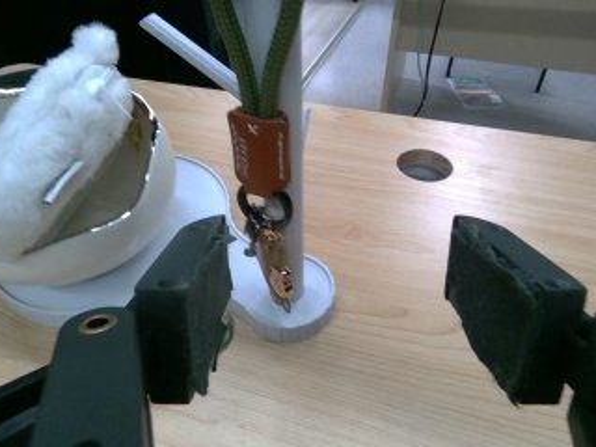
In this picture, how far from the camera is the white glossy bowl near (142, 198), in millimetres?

I'd say 225 millimetres.

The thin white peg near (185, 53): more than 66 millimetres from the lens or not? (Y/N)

Y

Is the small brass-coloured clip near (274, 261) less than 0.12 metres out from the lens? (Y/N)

N

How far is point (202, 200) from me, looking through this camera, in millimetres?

Roughly 316 millimetres from the viewpoint.

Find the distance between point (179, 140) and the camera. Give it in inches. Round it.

Looks like 16 inches.

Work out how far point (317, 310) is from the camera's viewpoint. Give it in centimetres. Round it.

It's about 24 centimetres away.

